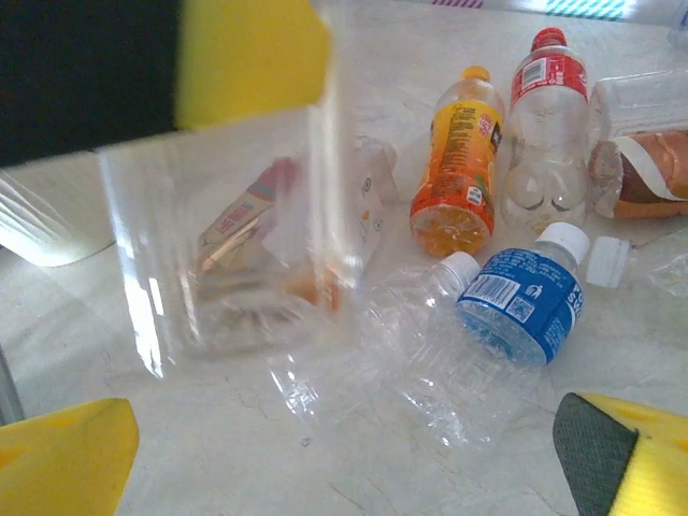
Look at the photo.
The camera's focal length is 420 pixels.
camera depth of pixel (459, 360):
29.2 cm
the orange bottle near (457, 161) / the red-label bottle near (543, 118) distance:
8.3 cm
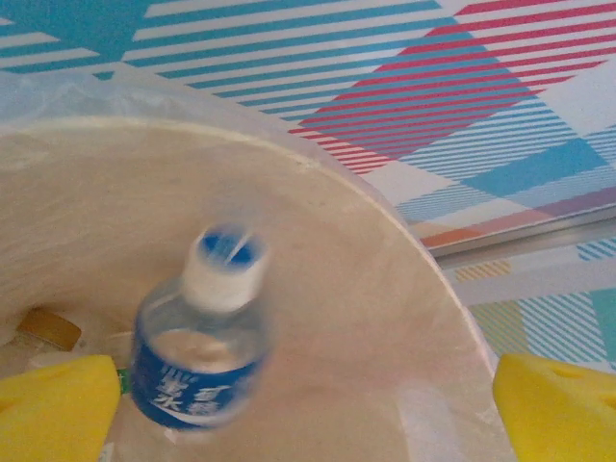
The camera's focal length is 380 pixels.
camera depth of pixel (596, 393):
6.9 cm
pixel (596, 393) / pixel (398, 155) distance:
19.4 cm
